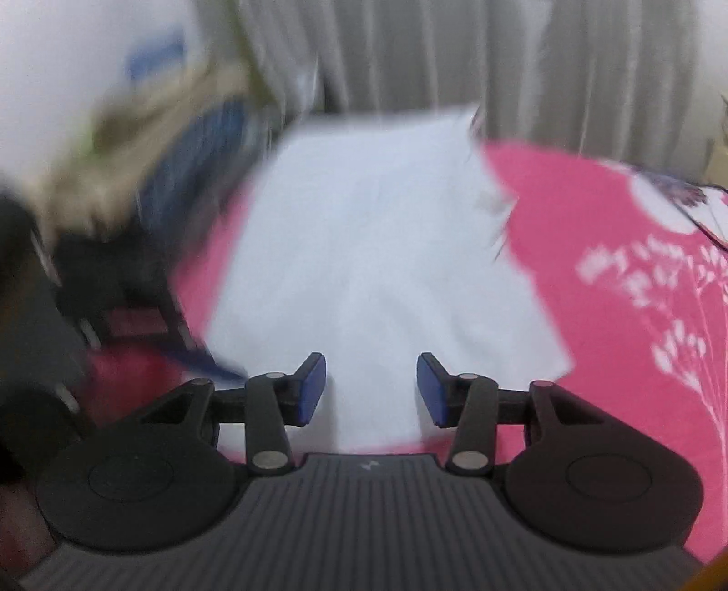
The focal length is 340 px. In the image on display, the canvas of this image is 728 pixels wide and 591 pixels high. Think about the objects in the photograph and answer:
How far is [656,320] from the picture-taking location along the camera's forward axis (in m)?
0.166

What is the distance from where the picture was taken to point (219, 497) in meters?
0.048

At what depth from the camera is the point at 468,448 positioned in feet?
0.212

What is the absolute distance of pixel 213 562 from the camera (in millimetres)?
34

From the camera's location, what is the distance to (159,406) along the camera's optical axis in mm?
74

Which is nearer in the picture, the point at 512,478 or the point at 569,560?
the point at 569,560

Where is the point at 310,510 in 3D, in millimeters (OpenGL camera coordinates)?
(-10, -34, -48)

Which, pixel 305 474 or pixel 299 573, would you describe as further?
pixel 305 474

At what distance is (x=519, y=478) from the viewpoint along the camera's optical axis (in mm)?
53

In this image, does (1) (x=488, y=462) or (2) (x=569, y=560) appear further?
(1) (x=488, y=462)

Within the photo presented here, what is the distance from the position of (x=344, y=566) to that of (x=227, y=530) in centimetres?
1.9

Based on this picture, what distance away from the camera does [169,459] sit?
0.054m

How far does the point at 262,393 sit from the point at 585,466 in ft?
0.263

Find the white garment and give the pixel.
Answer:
(373, 254)

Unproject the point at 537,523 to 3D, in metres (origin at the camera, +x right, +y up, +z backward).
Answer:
(0.027, -0.036, -0.042)

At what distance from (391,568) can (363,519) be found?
0.035ft

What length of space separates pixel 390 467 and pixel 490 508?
21mm

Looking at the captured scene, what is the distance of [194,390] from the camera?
83 mm
